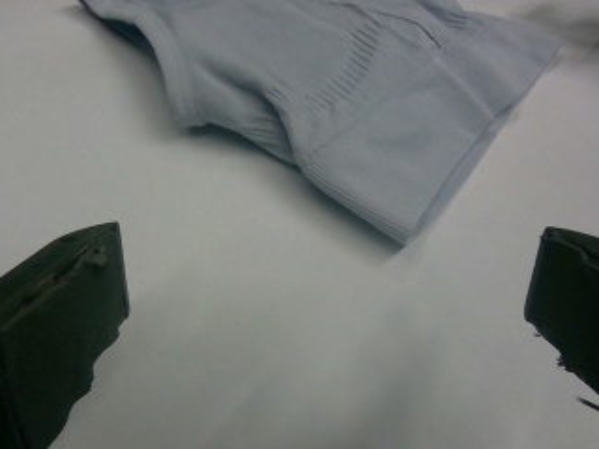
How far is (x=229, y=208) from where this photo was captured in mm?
192

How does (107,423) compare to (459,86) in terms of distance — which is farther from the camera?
(459,86)

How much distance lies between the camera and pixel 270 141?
0.210 meters

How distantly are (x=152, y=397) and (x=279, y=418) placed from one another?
4.2 cm

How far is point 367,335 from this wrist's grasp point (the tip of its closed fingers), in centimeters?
5.8

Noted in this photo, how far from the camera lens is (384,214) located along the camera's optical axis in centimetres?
18.0

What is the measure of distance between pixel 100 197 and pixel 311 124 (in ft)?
0.351

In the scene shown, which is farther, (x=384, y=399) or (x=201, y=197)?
(x=201, y=197)

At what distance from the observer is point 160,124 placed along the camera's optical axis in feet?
0.755

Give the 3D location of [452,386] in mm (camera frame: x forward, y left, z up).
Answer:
(146, -54, -58)

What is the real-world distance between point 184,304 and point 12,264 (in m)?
0.071

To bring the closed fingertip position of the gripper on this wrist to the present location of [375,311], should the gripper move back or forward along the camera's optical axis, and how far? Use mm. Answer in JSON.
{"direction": "forward", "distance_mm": 50}

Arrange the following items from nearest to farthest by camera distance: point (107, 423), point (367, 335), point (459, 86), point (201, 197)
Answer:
point (107, 423)
point (367, 335)
point (201, 197)
point (459, 86)

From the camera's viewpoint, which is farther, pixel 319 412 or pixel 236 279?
pixel 236 279

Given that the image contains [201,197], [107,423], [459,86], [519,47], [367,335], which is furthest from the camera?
[519,47]

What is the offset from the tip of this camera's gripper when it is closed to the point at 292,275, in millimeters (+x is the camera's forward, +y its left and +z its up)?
(57, 9, -14)

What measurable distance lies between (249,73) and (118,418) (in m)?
0.168

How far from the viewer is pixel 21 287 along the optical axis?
61mm

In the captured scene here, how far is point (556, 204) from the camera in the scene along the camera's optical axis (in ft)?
0.728

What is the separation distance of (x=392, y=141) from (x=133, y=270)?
5.67 inches

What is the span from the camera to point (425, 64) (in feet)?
0.820

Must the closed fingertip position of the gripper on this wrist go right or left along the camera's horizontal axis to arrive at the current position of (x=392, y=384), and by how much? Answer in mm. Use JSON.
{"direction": "right", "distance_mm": 26}

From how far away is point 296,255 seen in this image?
178 mm

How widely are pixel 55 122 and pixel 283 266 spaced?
0.157m

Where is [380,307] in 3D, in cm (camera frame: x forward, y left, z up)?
(16.5, -3.3, -3.4)

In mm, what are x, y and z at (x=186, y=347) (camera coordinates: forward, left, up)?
(144, 41, -44)

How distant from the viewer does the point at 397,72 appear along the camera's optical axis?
242mm
